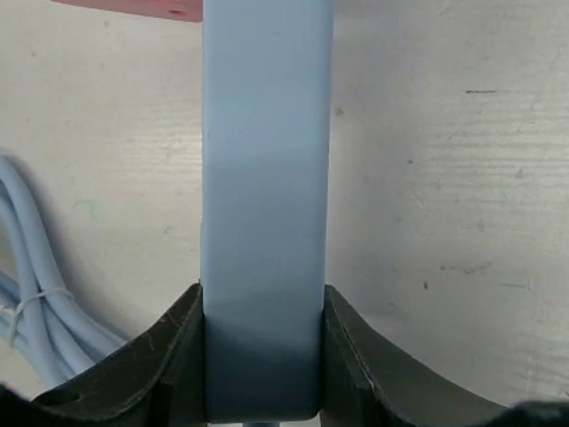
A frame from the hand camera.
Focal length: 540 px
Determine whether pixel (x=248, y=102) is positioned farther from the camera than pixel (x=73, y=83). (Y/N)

N

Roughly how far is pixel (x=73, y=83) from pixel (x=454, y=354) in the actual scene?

19.5 centimetres

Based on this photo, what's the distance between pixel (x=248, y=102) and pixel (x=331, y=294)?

5.1 centimetres

